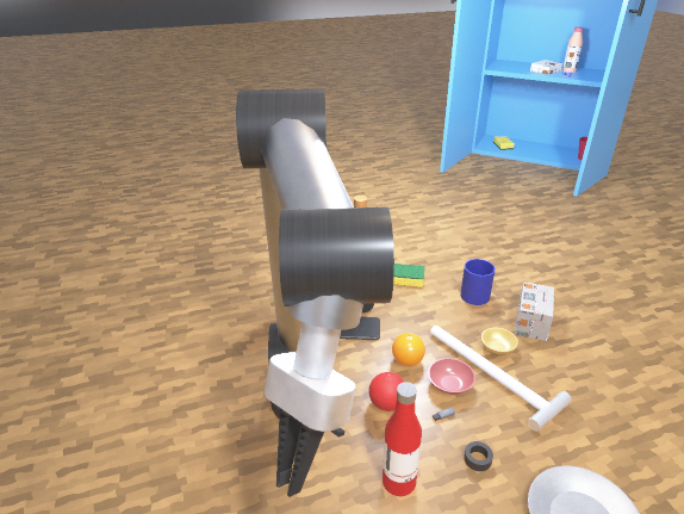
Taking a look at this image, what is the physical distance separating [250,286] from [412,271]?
437 millimetres

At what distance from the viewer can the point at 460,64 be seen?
6.036ft

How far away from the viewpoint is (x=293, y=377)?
0.580 m

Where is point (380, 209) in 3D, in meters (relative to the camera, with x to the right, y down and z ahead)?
(0.041, -0.050, 0.557)

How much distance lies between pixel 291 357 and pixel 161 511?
0.464m

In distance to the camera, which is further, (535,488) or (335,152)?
(335,152)

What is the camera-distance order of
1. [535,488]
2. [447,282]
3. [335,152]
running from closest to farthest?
1. [535,488]
2. [447,282]
3. [335,152]

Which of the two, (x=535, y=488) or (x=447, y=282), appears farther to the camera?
(x=447, y=282)

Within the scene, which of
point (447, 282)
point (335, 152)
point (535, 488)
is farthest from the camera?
point (335, 152)

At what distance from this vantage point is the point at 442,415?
1.034 m

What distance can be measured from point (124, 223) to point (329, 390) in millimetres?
1359

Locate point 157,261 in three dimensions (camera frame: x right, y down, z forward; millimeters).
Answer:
(-528, 14, 1521)

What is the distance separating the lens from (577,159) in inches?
82.05

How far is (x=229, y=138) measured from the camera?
2343 mm

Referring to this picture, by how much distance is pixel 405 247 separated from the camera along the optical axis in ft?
5.165

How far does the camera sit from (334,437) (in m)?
1.005

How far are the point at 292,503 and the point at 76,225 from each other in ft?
4.023

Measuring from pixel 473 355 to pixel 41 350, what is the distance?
0.982 meters

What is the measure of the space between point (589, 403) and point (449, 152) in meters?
1.177

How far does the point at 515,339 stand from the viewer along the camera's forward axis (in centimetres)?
119.4

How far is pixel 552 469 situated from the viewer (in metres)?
0.918

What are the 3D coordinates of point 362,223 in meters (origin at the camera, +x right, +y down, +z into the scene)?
(0.021, -0.034, 0.537)
